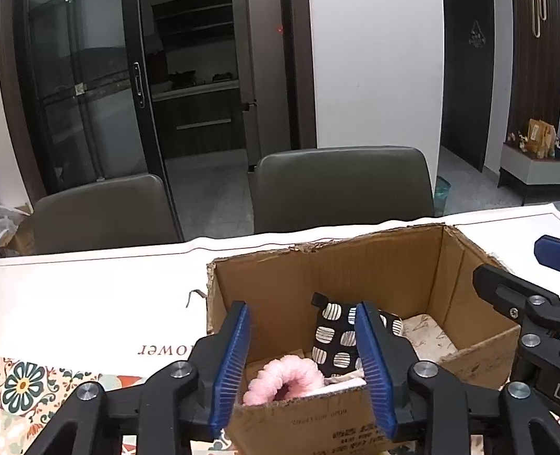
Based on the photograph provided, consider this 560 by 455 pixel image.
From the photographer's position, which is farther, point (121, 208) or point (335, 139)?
point (335, 139)

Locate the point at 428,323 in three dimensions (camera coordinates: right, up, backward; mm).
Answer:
(162, -106, -314)

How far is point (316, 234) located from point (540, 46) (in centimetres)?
269.2

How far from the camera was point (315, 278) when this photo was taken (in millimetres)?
292

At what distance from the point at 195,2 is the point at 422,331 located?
3.489 meters

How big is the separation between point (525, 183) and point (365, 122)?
157.6cm

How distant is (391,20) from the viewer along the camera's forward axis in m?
1.058

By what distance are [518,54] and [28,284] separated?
3002mm

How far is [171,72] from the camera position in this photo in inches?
123.18

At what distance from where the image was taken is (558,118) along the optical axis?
75.53 inches

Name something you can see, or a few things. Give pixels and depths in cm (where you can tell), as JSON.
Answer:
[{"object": "tablecloth", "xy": [13, 389]}, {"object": "fluffy pink scrunchie", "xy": [285, 377], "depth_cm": 24.4}, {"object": "white table", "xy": [87, 290], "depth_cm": 48.5}]

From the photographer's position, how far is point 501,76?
196.2cm

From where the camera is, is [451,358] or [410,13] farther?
[410,13]

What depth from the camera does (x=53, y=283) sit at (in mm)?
508

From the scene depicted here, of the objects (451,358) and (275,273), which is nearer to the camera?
(451,358)

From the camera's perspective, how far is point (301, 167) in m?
0.634

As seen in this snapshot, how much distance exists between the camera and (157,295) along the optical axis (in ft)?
1.527

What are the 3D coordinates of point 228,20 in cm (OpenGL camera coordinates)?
(-56.3, 211.9, -277.0)
